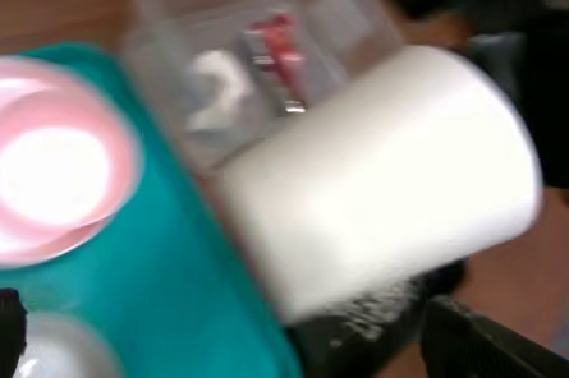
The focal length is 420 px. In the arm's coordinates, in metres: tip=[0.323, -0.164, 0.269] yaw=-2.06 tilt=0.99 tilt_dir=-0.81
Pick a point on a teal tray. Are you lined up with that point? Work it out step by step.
Teal tray: at (154, 282)
Where the gripper would land if lowered straight down: (68, 349)
Offset right in the picture ≈ 0.064 m
Offset up in the picture ≈ 0.056 m
Picture right, in the arm's axes = (cos(yaw), sin(yaw)) = (cos(-2.06), sin(-2.06)) = (-0.470, -0.883)
Picture up, in the arm's axes = (-sin(yaw), cos(yaw)) = (0.883, -0.470)
Move = offset right * picture right + offset up * picture up = 0.064 * (-0.470, -0.883) + 0.056 * (0.883, -0.470) = (0.019, -0.083) m
Goal = tip + move = (0.323, -0.164) + (0.019, -0.083) = (0.342, -0.247) m
Distance to move = sqrt(0.019^2 + (-0.083)^2) = 0.085 m
Lined up (within 0.02 m)? 0.085 >= 0.02, so no
